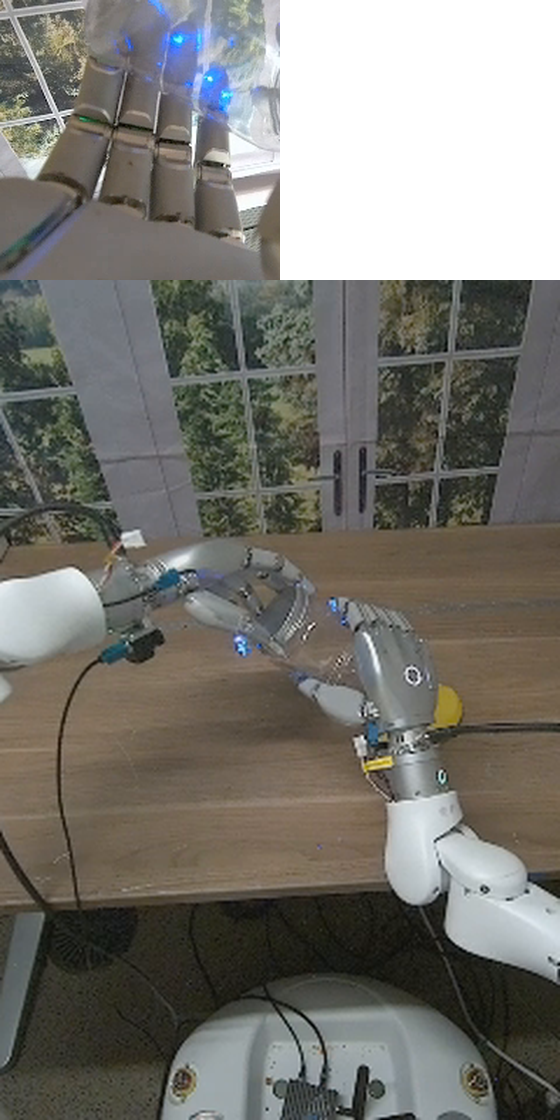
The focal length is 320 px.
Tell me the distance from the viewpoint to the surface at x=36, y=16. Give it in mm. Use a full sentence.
From the look of it, the surface at x=36, y=16 is 626 mm from the camera.
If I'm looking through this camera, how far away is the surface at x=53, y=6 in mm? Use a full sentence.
The z-distance from the camera to the surface at x=53, y=6 is 616 mm.
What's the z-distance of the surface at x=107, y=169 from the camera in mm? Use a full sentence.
From the look of it, the surface at x=107, y=169 is 110 mm from the camera.
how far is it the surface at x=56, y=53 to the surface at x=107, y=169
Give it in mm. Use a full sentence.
The distance from the surface at x=56, y=53 to the surface at x=107, y=169 is 594 mm.
